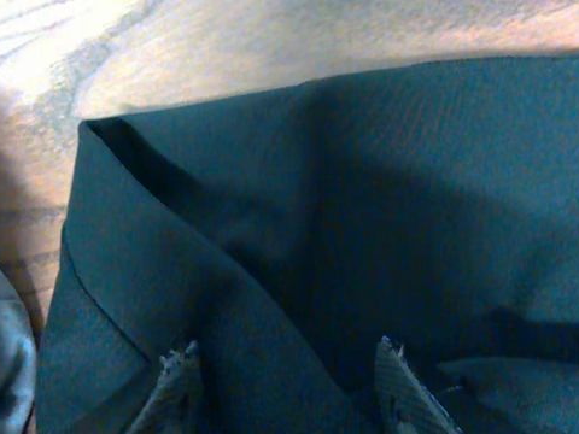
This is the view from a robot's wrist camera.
[INFO] pre-approach TCP alignment for the black cloth at (423,204) (mm; use signs: + is left and up): [-37, 29]
[INFO] the black cloth at (423,204) depth (from camera) (mm): 105
